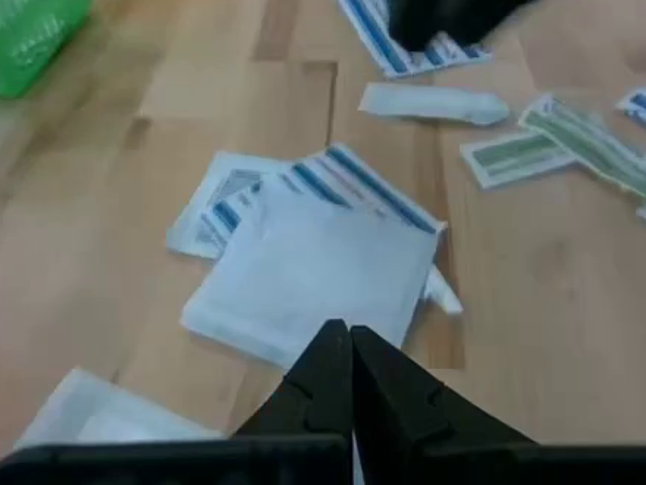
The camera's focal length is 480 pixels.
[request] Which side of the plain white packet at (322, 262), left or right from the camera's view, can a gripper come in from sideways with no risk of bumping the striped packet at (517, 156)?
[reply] Left
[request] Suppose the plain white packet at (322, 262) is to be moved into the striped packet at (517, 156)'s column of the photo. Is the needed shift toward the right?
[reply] Yes
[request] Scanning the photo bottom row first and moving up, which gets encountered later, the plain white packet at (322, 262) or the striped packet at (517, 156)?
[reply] The striped packet
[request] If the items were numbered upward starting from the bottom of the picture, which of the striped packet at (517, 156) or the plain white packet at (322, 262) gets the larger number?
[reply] The striped packet
